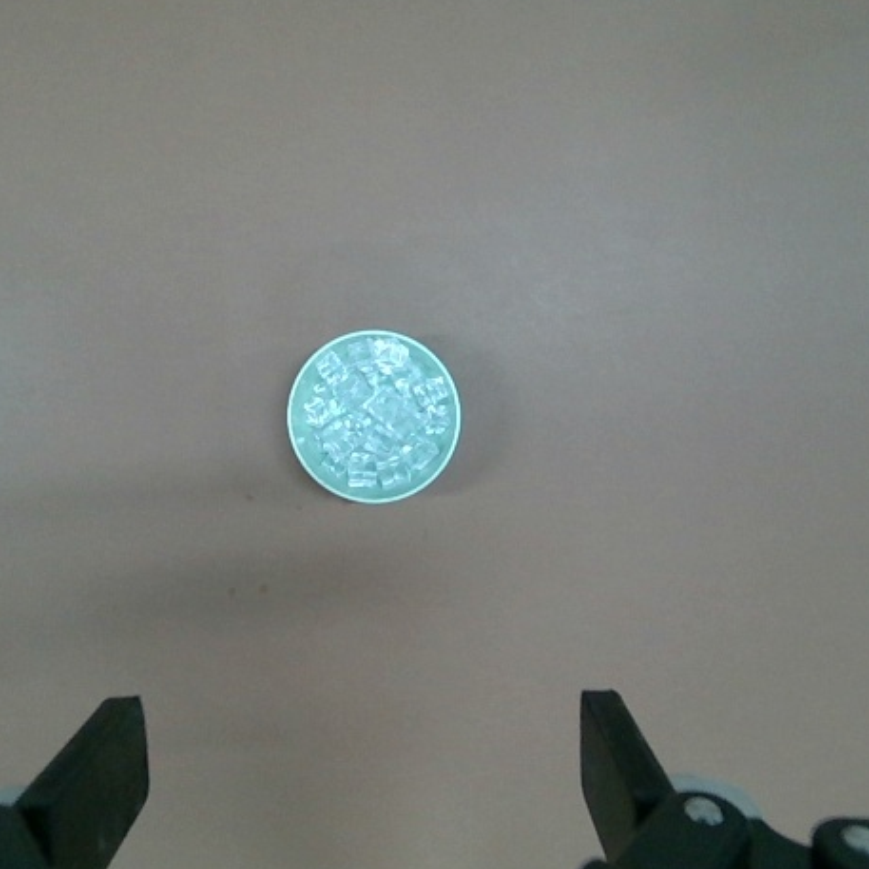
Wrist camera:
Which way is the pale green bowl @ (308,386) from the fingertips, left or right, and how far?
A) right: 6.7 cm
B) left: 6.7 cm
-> B
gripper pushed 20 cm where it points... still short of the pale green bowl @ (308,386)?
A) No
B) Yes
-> B
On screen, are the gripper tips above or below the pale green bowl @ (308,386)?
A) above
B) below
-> B
